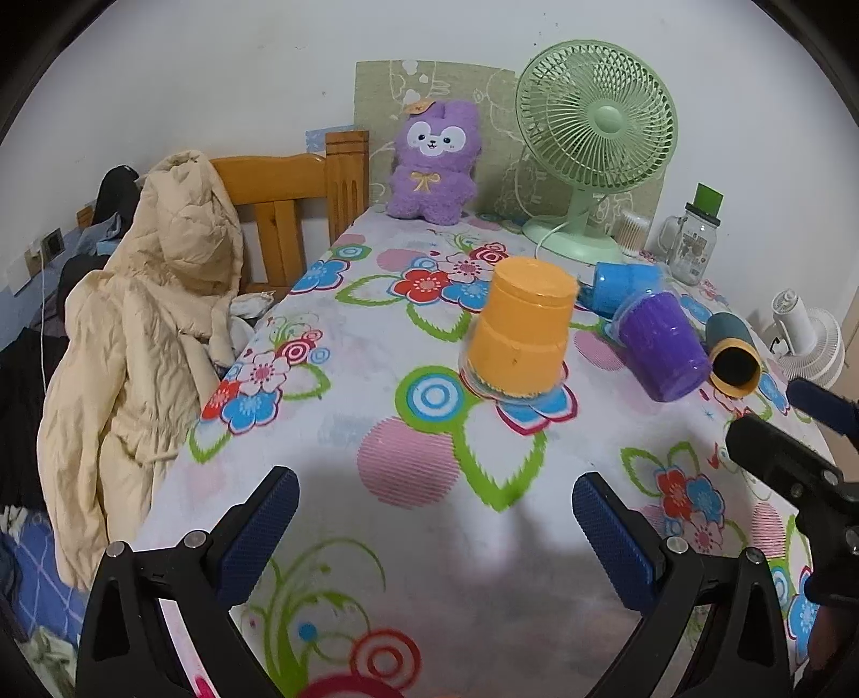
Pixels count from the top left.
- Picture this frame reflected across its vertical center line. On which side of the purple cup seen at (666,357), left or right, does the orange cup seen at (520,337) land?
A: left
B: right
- B
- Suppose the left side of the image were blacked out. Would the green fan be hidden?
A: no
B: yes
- A
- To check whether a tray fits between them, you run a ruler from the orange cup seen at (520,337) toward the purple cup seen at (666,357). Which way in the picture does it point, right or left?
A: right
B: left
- A
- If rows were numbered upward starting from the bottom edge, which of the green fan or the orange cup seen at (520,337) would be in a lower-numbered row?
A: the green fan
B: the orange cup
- B
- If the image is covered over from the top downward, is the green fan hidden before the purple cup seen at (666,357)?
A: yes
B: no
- A
